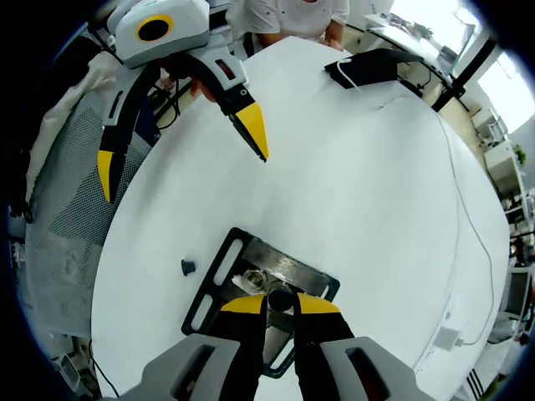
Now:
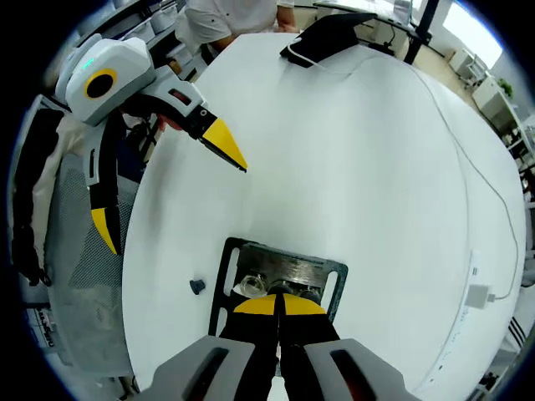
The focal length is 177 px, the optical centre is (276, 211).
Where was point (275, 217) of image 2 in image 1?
[283, 219]
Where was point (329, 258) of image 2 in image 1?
[324, 271]
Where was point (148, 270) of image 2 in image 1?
[136, 237]
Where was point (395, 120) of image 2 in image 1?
[411, 161]
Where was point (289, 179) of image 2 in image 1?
[305, 186]
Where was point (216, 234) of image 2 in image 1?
[218, 220]
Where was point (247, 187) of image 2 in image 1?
[262, 180]
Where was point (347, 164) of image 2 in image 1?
[360, 189]
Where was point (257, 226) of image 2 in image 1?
[264, 223]
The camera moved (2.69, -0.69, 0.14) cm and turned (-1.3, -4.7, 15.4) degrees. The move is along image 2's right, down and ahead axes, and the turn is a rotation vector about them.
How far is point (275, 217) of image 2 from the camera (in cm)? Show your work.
Same point in image 1: (283, 219)
Lens distortion: small
With the camera's turn undone = (283, 219) rotated by (1.3, 4.7, -15.4) degrees = (299, 211)
Shift in x = 299 - 275 = 24 px
Pixels from centre = 299 - 276 = 23 px
Depth = (focal length * move right - pixels from centre * move ahead) / shift = (177 * 2.69 - 23 * 0.14) / 24 = (476.13 - 3.22) / 24 = 472.91 / 24 = 19.7 cm
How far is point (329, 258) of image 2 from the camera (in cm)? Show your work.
Same point in image 1: (324, 271)
Lens distortion: small
With the camera's turn undone = (324, 271) rotated by (1.3, 4.7, -15.4) degrees = (354, 251)
Shift in x = 354 - 329 = 25 px
Pixels from centre = 354 - 276 = 78 px
Depth = (focal length * move right - pixels from centre * move ahead) / shift = (177 * 2.69 - 78 * 0.14) / 25 = (476.13 - 10.92) / 25 = 465.21 / 25 = 18.6 cm
